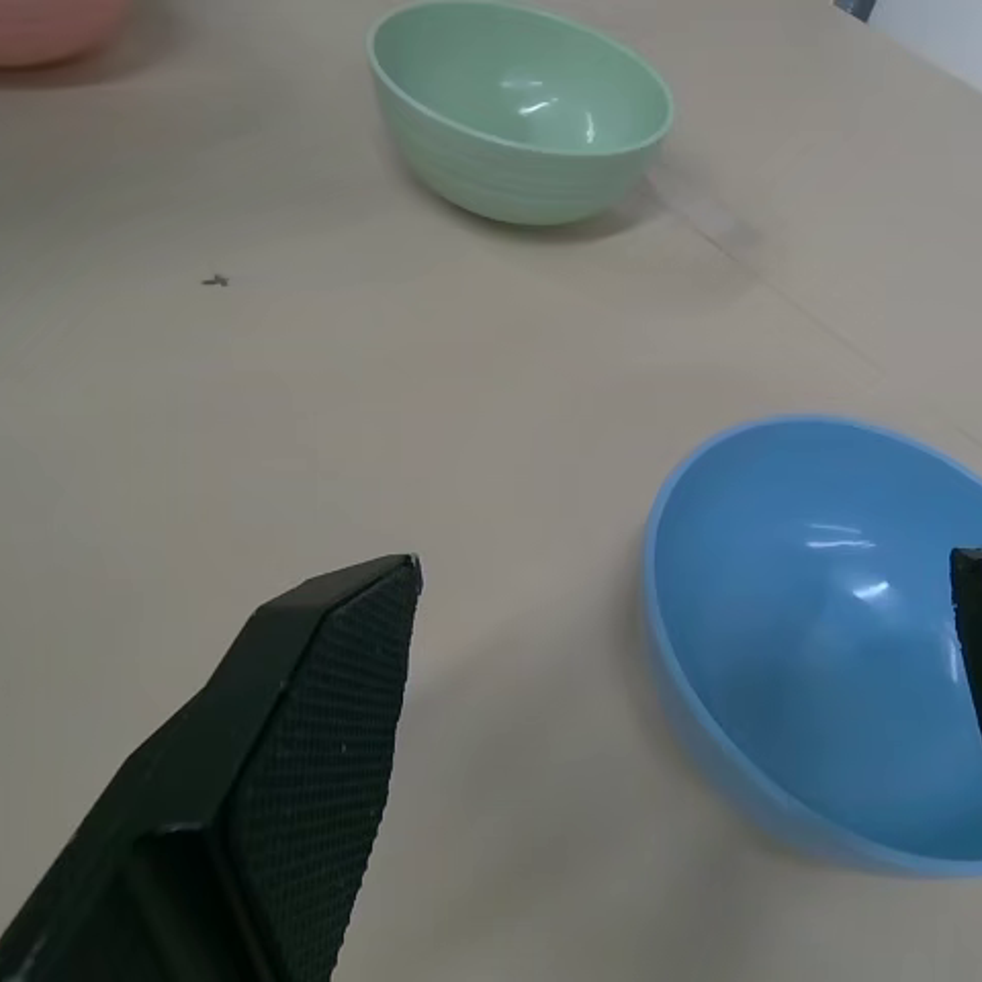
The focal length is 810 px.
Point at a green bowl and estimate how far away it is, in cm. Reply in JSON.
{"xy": [522, 113], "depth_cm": 40.6}
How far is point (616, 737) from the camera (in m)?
0.23
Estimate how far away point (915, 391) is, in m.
0.38
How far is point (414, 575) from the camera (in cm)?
10.3
